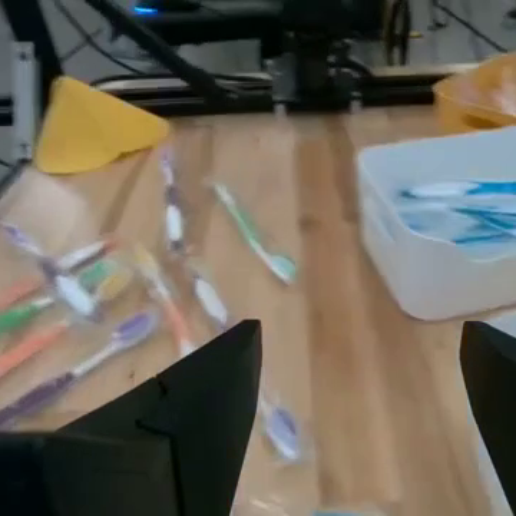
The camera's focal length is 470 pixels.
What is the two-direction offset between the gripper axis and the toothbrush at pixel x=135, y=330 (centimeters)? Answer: left by 14.0 cm, down by 10.6 cm
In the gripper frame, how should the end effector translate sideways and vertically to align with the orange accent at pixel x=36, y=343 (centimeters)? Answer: left by 21.4 cm, down by 11.8 cm
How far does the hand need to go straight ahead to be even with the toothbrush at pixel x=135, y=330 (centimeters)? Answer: 19.3 cm
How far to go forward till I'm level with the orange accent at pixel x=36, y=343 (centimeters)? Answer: 19.5 cm
